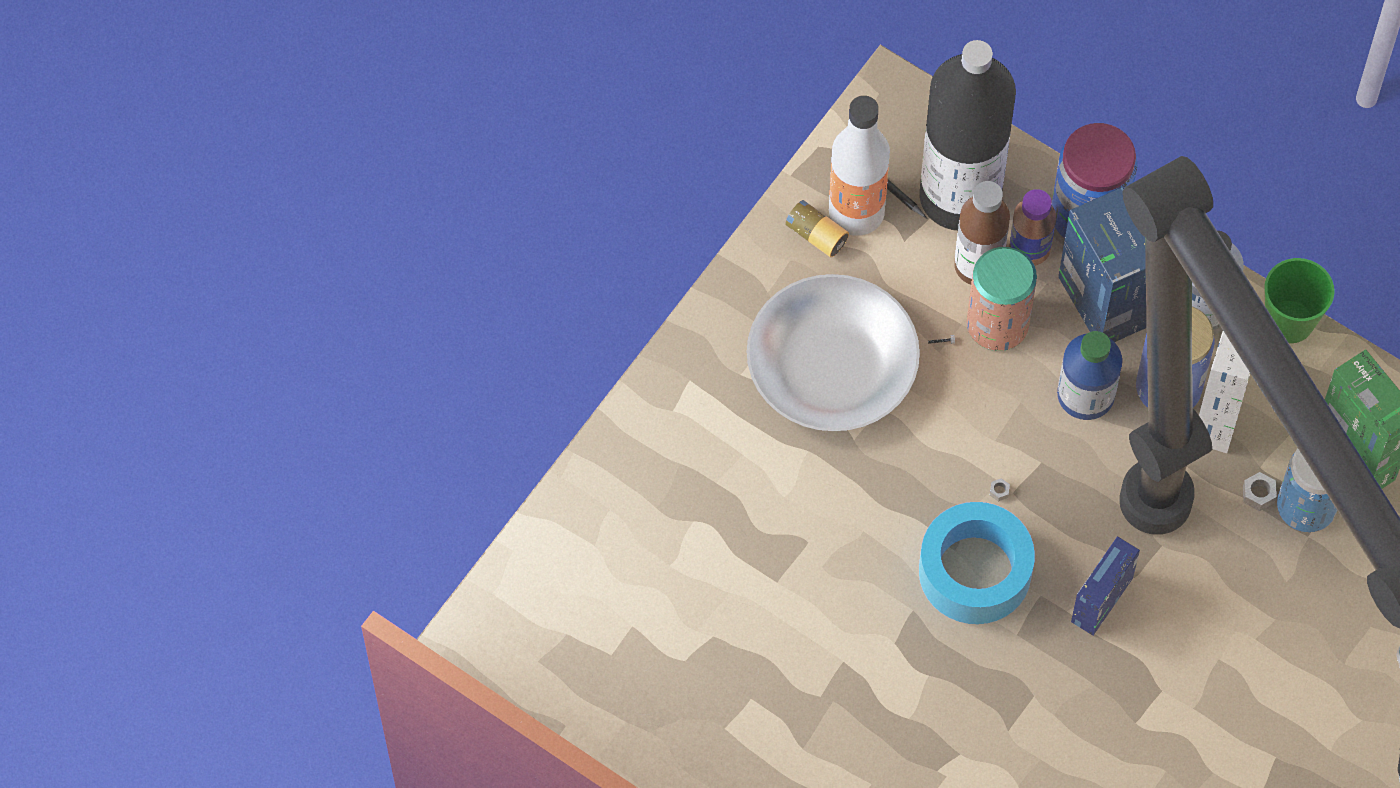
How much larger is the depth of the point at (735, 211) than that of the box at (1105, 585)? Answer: 1.26 meters.
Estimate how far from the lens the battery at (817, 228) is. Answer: 4.40 meters.
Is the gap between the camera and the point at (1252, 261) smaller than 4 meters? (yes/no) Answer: No.
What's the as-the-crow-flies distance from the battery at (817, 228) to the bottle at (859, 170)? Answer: 0.12 meters.
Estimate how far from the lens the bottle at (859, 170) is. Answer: 4.30 meters.
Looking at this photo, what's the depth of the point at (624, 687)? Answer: 4.22 meters.
